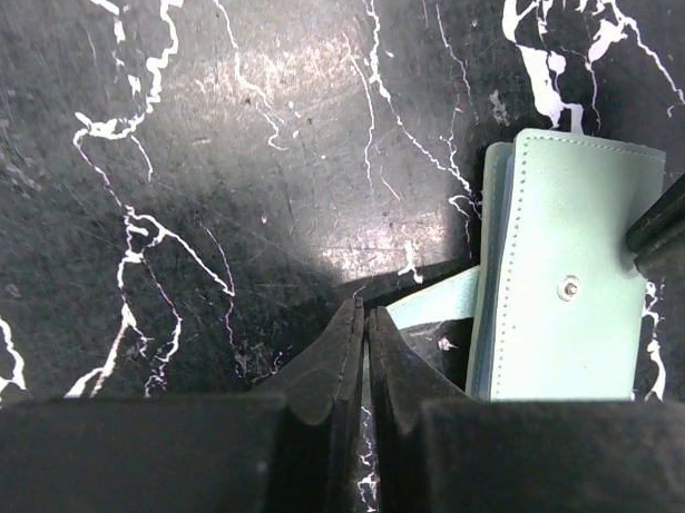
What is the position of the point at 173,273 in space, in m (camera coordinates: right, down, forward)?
(-0.053, 0.005, 0.156)

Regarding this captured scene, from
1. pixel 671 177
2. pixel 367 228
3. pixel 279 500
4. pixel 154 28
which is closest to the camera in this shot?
pixel 279 500

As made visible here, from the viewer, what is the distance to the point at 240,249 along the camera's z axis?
0.522 feet

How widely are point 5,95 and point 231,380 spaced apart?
0.106 m

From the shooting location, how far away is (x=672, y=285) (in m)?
0.204

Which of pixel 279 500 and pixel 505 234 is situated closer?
pixel 279 500

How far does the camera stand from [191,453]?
0.032 metres

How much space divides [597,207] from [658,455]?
0.154 metres

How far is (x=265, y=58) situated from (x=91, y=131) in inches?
2.19

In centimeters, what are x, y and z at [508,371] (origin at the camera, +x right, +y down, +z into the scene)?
(5.8, 4.0, 16.4)

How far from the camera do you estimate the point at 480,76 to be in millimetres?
167

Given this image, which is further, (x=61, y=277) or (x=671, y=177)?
(x=671, y=177)

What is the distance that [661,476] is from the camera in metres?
0.029

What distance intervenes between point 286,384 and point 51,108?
0.111 meters

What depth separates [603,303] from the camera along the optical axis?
0.169m

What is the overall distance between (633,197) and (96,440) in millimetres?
184

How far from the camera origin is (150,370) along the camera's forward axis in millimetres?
159

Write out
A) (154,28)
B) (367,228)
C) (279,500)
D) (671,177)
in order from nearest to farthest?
(279,500), (154,28), (367,228), (671,177)

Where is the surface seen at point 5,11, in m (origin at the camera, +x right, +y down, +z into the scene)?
(-0.091, -0.066, 0.134)

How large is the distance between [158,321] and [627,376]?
0.172m

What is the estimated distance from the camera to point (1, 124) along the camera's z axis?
0.454 ft

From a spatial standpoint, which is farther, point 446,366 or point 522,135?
point 446,366

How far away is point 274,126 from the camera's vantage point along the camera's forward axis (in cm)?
15.5
